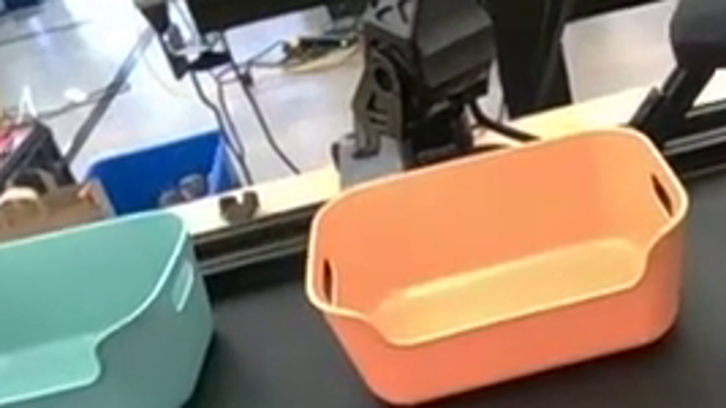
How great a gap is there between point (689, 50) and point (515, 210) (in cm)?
19.0

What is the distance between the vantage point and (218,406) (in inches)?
21.72

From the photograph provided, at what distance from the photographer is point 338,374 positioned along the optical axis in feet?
1.782

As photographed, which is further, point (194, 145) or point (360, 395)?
point (194, 145)

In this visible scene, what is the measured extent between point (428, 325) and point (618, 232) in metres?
0.138

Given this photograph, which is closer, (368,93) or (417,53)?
(417,53)

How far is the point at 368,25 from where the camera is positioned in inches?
23.52

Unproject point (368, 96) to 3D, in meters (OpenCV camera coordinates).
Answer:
(0.006, -0.072, 0.623)

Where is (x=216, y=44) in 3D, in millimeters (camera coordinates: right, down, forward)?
(-157, -175, 1077)

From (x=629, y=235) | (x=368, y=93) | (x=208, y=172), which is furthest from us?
(x=208, y=172)

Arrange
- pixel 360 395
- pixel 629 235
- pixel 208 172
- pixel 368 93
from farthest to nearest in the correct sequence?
1. pixel 208 172
2. pixel 368 93
3. pixel 629 235
4. pixel 360 395

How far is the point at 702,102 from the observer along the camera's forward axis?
69.5cm

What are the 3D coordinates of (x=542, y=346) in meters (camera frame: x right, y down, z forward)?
(0.096, 0.076, 0.466)

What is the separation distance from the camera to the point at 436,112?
62.0 cm

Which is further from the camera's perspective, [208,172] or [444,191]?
[208,172]

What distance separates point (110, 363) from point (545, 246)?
0.893 ft

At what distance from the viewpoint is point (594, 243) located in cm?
57.2

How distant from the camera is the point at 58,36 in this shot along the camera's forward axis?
4682 millimetres

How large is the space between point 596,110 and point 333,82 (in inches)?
110.98

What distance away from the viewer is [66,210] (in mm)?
2497

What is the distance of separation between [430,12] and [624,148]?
147 mm

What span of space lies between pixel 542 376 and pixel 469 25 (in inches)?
9.37

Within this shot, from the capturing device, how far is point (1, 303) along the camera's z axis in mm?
657
